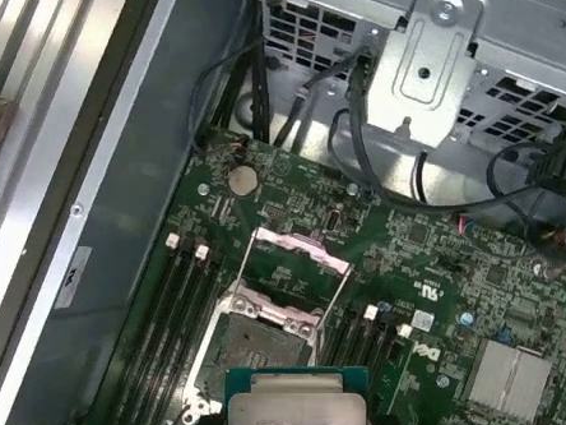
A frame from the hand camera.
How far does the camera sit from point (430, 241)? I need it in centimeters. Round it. Roughly 34 centimetres from the viewpoint.
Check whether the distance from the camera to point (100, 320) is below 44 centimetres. Yes.
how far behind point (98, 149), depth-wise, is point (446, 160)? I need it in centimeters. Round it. 17 centimetres more distance.
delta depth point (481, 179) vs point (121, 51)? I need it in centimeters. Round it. It's 16 centimetres farther away.
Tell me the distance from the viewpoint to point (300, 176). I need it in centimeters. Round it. Around 35 centimetres.
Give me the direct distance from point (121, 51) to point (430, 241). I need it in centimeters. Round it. ~23 centimetres
